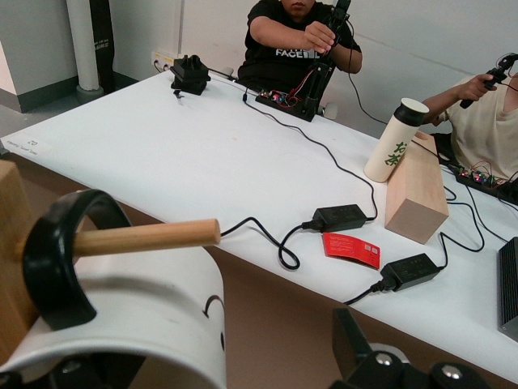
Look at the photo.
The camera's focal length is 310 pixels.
The cup at column 121, row 308 left of the gripper?
yep
For the hand to aim right at the cup at column 121, row 308, up or down according to its camera?
up
